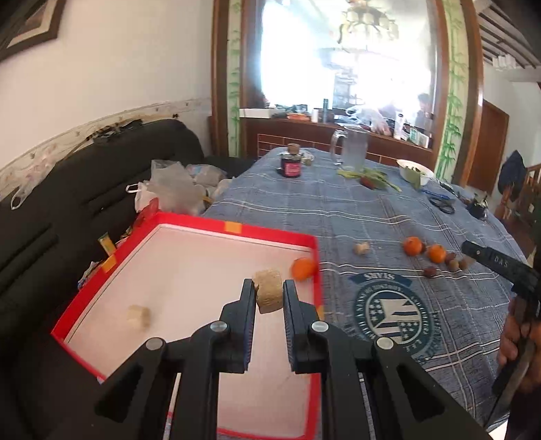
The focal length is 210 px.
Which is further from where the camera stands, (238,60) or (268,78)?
(268,78)

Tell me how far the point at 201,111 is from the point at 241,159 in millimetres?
645

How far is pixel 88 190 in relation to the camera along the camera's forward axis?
0.685 meters

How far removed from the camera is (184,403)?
0.039 metres

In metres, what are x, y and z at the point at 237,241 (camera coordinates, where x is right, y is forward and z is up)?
(-0.049, 0.319, -0.032)

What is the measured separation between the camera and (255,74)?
4.131ft

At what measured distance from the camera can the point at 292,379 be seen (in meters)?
0.152

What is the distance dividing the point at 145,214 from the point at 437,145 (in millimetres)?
1443

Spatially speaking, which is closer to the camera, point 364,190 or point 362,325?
point 362,325

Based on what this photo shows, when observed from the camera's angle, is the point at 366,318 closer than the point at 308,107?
Yes

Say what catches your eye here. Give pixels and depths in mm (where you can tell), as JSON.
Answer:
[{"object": "black sofa", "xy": [63, 210]}, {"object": "dark jar", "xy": [291, 166], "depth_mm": 559}, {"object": "white bowl", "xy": [423, 175]}, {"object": "orange", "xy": [303, 268], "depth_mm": 251}, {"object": "loose tan chunk", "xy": [361, 247], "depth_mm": 308}, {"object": "red tray", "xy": [233, 228], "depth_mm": 319}]

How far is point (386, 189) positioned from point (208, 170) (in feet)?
2.745

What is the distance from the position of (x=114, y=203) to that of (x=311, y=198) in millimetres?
881

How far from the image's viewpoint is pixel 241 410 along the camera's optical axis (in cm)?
12.3

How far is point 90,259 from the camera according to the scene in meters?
0.652

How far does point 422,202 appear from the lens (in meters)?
0.485

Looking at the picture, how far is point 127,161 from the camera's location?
34.44 inches

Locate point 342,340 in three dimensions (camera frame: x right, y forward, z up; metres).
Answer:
(0.027, 0.067, -0.044)
